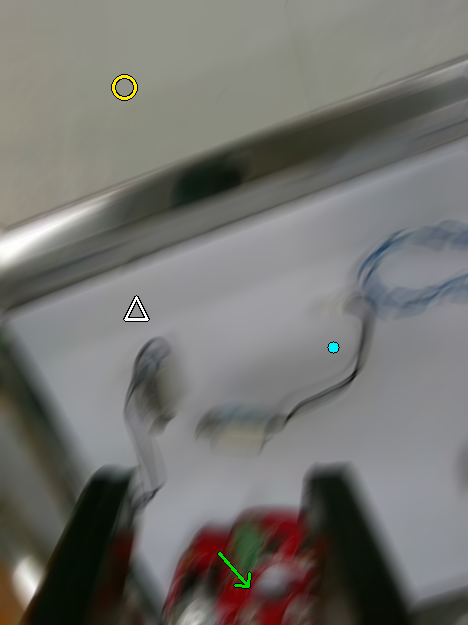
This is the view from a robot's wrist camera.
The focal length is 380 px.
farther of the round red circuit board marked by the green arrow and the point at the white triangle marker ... the round red circuit board marked by the green arrow
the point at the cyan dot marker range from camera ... 15.4 cm
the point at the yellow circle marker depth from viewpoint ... 12.9 cm
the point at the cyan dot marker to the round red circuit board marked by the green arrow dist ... 12.1 cm
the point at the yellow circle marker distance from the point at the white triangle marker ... 7.7 cm
